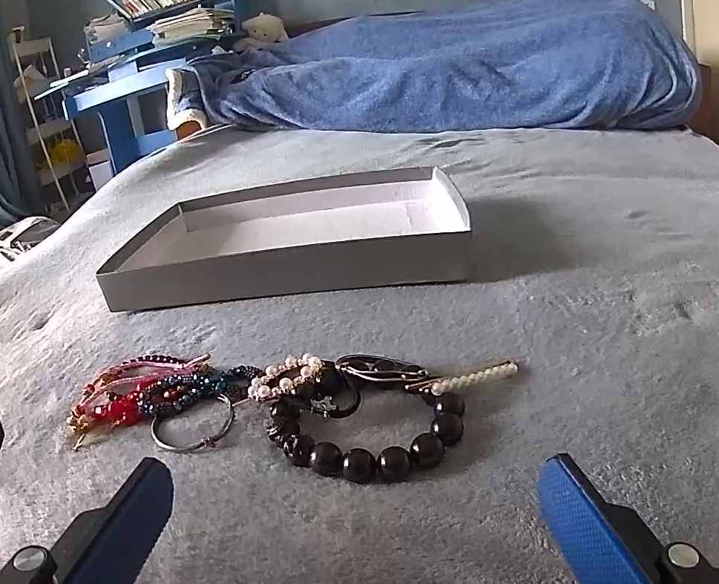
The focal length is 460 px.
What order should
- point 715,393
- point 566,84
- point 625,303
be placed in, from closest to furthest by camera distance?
point 715,393
point 625,303
point 566,84

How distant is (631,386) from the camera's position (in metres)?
0.20

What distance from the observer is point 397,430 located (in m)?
0.20

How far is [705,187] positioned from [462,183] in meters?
0.36

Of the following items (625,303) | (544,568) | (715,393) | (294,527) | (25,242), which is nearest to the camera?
(544,568)

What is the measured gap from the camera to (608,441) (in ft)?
0.55

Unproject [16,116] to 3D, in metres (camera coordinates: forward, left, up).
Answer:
(1.603, 1.608, 0.885)

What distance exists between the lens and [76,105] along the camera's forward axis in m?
1.50

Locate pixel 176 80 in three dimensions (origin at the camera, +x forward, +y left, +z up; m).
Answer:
(1.061, 0.479, 0.576)

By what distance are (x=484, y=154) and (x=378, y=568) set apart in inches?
25.14

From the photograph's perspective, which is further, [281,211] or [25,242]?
[25,242]

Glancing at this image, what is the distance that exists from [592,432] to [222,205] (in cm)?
43.0

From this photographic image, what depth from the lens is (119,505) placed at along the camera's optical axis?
80 millimetres

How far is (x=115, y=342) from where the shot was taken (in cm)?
30.0

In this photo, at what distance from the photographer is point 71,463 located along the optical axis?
19.0 centimetres

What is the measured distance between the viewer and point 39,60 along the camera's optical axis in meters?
1.67

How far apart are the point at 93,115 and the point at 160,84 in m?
0.74

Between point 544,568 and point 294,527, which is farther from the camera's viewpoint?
point 294,527

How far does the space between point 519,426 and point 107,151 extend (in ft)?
7.21

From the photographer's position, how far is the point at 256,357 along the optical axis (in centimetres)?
26.2

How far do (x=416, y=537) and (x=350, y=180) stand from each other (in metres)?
0.39

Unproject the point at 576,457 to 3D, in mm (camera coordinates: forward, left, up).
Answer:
(164, -90, -66)

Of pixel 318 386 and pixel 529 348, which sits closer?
pixel 318 386
